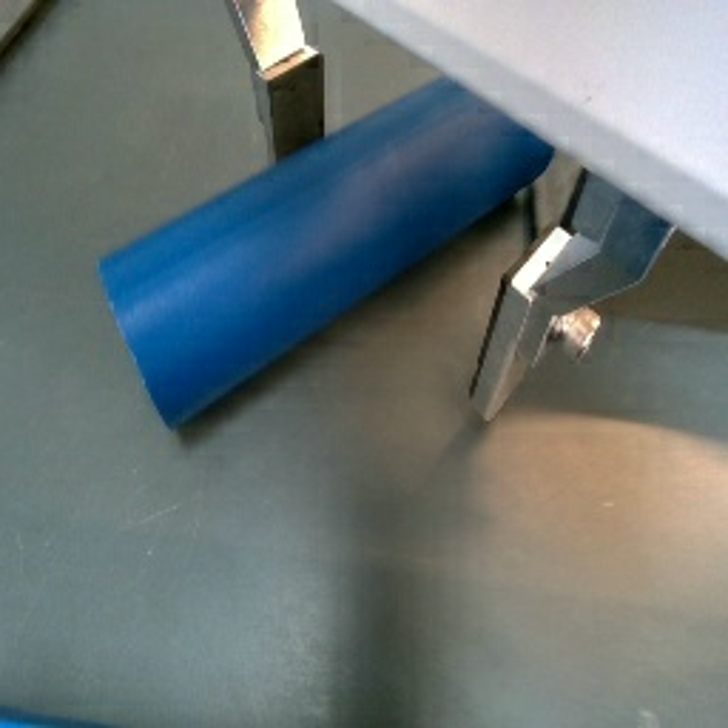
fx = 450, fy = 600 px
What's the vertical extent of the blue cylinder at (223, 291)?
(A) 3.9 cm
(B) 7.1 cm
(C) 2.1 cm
A
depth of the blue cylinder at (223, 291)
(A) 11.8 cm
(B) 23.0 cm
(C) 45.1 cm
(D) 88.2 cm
A
